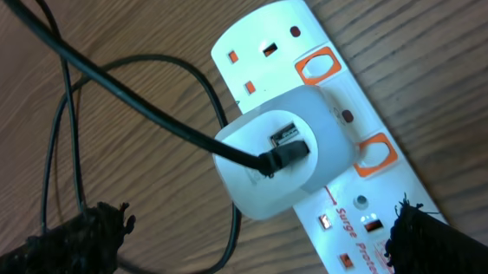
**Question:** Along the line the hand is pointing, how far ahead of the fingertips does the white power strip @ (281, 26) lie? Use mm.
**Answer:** About 95 millimeters along the axis.

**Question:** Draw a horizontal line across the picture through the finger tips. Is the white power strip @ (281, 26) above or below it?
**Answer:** In the picture, the white power strip @ (281, 26) is above the finger tips.

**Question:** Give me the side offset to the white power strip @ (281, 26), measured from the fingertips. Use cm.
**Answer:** I'd say 1.1 centimeters to the right.

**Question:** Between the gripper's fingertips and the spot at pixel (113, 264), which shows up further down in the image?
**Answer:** The spot at pixel (113, 264) is further down in the image.

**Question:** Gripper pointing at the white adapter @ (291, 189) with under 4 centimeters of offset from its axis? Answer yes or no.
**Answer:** Yes.

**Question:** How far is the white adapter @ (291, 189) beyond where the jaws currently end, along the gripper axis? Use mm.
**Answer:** 28 millimeters or so.

